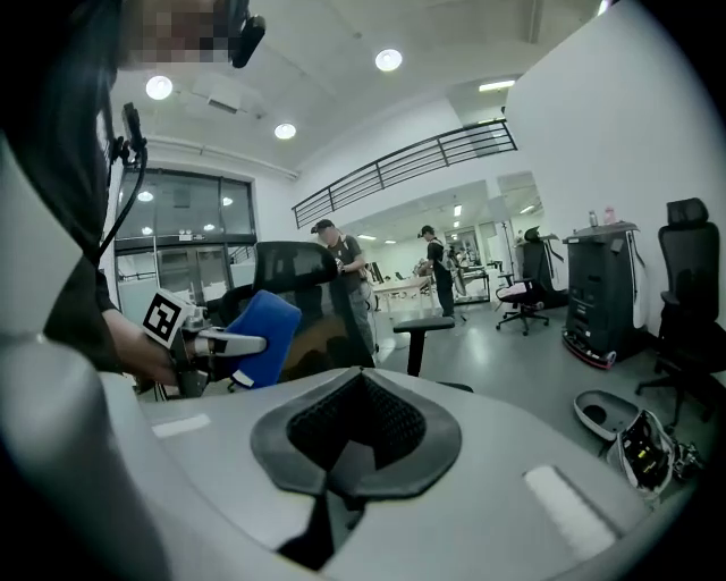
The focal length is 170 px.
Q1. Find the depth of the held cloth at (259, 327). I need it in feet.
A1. 0.8 feet

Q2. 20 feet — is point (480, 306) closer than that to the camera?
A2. Yes

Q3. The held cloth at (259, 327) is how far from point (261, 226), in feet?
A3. 17.0 feet

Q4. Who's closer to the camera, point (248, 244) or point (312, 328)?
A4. Point (312, 328)

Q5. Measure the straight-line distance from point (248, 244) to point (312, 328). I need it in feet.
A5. 16.1 feet

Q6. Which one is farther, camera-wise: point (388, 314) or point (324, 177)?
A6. Point (324, 177)

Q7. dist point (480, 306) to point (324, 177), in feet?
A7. 17.1 feet

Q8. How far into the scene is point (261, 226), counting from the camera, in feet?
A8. 14.1 feet

